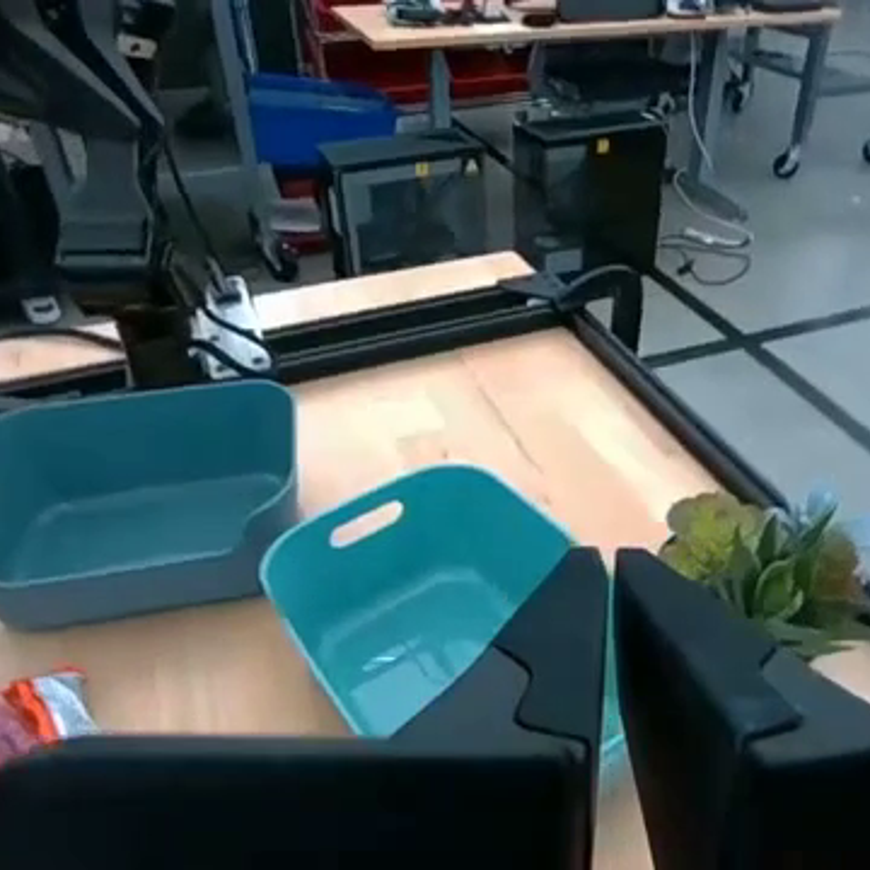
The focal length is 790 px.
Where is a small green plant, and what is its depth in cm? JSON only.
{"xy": [776, 557], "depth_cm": 39.4}
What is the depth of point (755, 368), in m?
2.438
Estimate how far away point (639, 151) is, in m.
2.927
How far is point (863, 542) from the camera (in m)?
0.399
